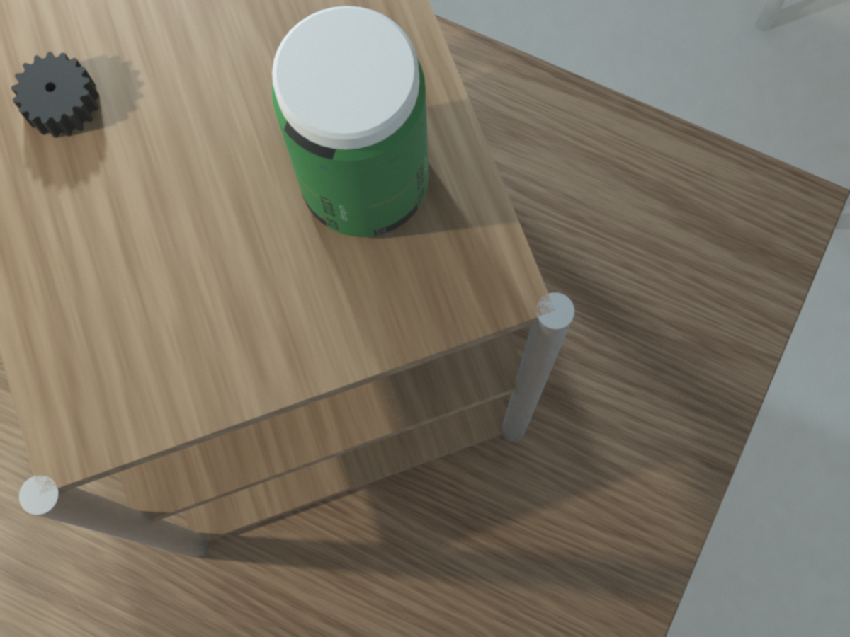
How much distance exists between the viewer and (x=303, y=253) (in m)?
0.642

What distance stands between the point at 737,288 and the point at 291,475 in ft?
1.436

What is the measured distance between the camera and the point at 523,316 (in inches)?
24.85

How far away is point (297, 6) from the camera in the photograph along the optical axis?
68.2cm

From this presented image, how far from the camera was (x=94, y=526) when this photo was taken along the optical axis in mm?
692

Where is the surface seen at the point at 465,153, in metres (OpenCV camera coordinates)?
(0.023, -0.094, 0.656)

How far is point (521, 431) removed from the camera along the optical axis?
3.169ft

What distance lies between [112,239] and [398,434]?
0.420 m

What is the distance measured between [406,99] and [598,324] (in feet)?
1.847

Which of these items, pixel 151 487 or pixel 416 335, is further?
pixel 151 487

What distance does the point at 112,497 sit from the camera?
1013mm

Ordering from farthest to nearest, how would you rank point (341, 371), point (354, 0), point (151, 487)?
point (151, 487) > point (354, 0) > point (341, 371)

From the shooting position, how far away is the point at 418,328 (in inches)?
24.81

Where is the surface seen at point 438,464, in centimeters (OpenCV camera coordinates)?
(1.2, 12.9, 101.6)

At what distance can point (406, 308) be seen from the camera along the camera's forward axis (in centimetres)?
63.3

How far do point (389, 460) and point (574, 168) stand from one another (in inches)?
12.91

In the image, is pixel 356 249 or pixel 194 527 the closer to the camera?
pixel 356 249

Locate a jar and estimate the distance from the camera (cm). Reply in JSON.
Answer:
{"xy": [353, 119], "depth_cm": 51.7}
